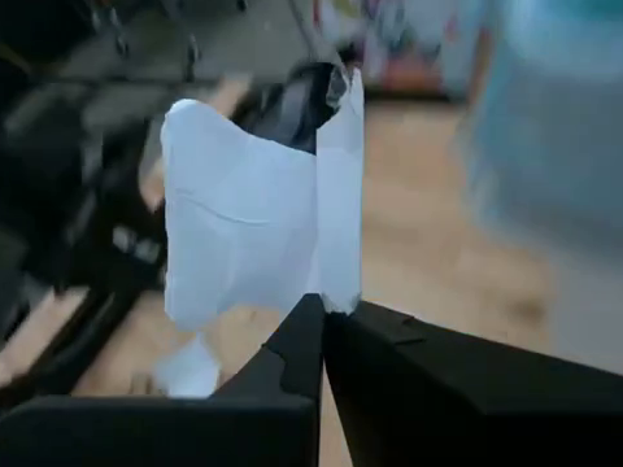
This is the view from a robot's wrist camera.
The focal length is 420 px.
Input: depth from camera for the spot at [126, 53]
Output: 3.553 m
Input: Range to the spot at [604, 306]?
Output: 0.342 m
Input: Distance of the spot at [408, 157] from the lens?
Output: 0.512 m
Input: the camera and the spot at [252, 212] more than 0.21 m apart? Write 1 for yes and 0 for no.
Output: 0
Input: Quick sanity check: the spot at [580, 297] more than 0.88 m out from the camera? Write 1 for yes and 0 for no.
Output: 0
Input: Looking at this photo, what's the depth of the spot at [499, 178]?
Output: 0.155 m
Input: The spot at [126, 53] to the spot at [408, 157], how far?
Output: 3.804 m
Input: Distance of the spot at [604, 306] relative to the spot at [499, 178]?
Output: 0.258 m
